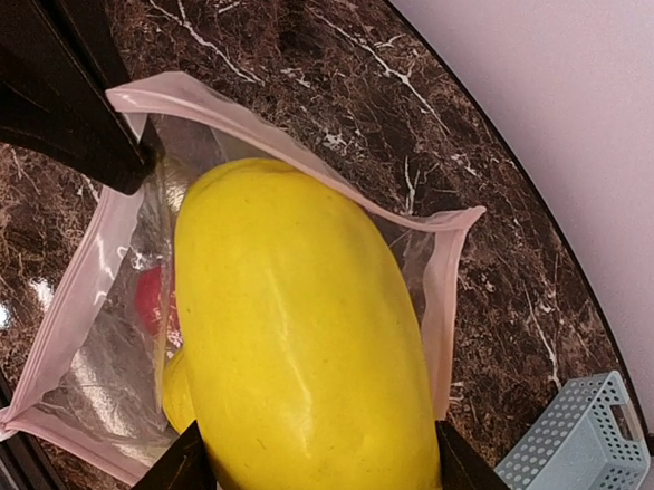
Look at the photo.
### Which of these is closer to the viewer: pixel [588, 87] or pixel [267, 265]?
pixel [267, 265]

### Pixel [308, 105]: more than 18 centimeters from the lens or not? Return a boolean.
true

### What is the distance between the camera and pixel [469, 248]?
45.6 centimeters

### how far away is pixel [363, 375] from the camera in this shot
6.8 centimeters

